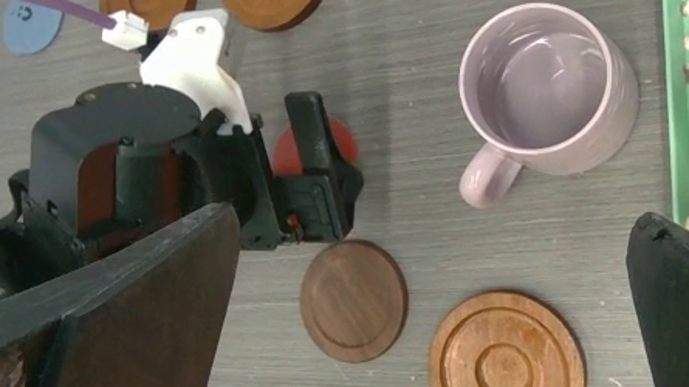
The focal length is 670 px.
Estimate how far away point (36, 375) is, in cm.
7.5
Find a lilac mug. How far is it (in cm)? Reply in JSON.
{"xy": [548, 81], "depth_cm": 46.7}
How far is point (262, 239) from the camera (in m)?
0.432
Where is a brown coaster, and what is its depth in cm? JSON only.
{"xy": [507, 375], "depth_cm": 45.4}
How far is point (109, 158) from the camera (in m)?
0.296
